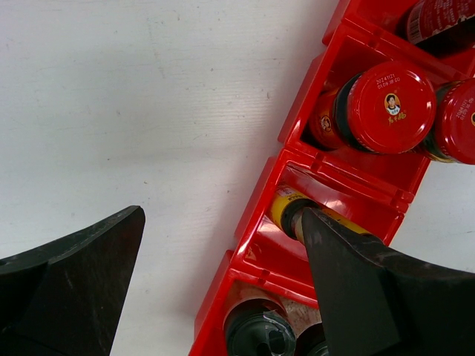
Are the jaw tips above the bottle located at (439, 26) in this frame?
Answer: no
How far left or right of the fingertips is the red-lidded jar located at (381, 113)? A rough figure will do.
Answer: right by 0.11 meters
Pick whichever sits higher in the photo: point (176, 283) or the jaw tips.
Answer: the jaw tips
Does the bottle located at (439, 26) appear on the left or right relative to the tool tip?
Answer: right
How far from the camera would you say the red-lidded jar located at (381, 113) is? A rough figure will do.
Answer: 0.21 meters
